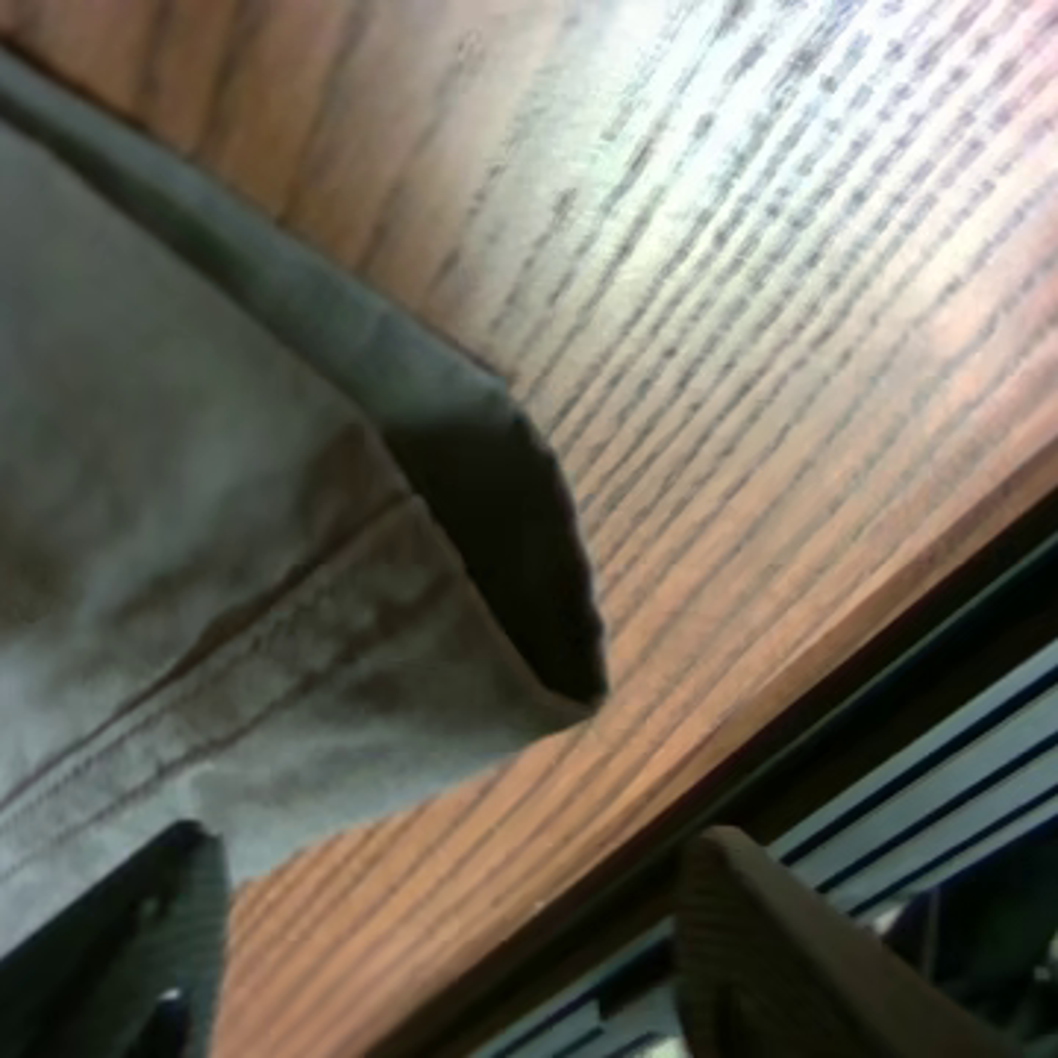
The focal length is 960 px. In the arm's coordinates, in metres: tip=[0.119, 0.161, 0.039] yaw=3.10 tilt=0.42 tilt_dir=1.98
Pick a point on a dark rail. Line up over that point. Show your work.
Dark rail: at (1047, 733)
Where the gripper would land: (390, 572)
Offset right in the image ≈ 0.111 m
Offset up in the image ≈ -0.051 m
Image right, in the arm's axes = (cos(yaw), sin(yaw)) = (cos(3.10), sin(3.10)) = (-0.999, 0.042)
Image up, in the arm's axes = (-sin(yaw), cos(yaw)) = (-0.042, -0.999)
Move = offset right × image right + offset up × image up = 0.111 × (-0.999, 0.042) + (-0.051) × (-0.042, -0.999) = (-0.109, 0.056) m
Goal = tip + move = (0.119, 0.161) + (-0.109, 0.056) = (0.010, 0.217) m
Length of the move = √((-0.109)² + 0.056²) = 0.123 m
Lined up before the move (within 0.02 m)? 0.123 ≥ 0.02, so no
